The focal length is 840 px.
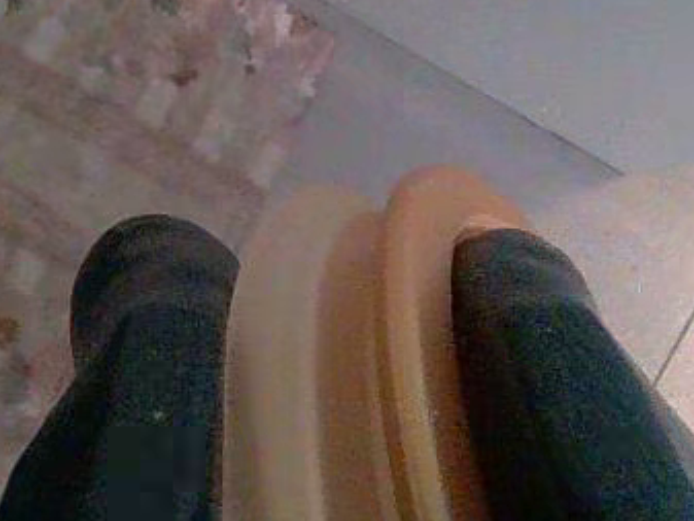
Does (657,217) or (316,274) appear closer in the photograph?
(316,274)

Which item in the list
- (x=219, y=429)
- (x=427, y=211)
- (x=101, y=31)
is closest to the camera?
(x=219, y=429)

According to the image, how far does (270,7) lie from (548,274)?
59.0cm

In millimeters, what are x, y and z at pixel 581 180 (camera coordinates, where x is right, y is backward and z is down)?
(181, -664, -63)

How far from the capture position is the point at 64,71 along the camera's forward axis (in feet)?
2.03

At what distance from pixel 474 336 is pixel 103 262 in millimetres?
40

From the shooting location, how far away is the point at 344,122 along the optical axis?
64.4 cm

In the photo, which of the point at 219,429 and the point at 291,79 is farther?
the point at 291,79

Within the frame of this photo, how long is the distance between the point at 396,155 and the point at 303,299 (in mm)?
579

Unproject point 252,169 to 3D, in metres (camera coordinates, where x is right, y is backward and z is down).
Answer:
(-0.074, -0.640, -0.070)

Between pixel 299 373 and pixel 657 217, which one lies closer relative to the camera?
pixel 299 373

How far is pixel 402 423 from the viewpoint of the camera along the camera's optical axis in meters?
0.07

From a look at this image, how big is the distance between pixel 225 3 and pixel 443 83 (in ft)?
0.59

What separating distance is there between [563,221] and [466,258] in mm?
603

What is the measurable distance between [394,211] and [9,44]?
1.999ft

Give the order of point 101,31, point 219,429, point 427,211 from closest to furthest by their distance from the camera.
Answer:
point 219,429, point 427,211, point 101,31

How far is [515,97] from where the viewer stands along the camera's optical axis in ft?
2.03

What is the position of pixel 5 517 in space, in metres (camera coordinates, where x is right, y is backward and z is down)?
(-0.025, -0.060, 0.019)

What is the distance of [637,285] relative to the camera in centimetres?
67.4

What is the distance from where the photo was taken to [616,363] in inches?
2.63

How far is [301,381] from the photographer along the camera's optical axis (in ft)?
0.23

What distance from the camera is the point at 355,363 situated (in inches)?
2.90

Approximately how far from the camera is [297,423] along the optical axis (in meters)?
0.07
